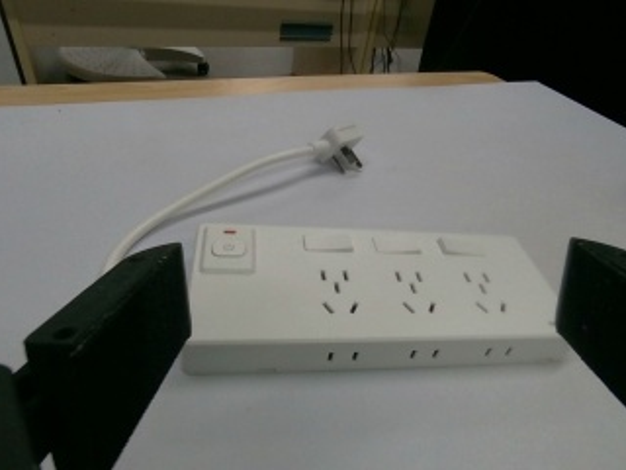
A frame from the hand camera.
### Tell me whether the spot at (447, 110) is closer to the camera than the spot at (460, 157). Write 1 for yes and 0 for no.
0

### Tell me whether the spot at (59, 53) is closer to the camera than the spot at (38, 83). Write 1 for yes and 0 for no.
0

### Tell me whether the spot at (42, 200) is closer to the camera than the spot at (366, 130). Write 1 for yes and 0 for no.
1

